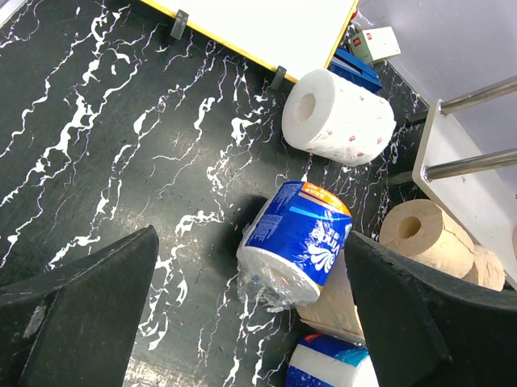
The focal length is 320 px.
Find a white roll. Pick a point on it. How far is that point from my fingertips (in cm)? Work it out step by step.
Where the fingertips would meet: pixel (248, 236), depth ≈ 14.9 cm
White roll: pixel (334, 120), depth ≈ 38.7 cm
Ahead = object depth − fingertip depth = 38.7 − 14.9 = 23.8 cm
Right of the fingertips ≈ 10.2 cm
Down from the fingertips ≈ -11.1 cm
Straight-line distance = √(ahead² + right² + down²) = √(23.8² + 10.2² + (-11.1)²) = 28.2 cm
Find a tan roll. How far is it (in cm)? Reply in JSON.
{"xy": [418, 231], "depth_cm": 48.5}
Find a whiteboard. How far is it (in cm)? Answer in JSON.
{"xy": [293, 35], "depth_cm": 42.8}
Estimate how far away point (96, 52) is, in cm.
34.0
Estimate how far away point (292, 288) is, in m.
0.328
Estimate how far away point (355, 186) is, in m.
0.535
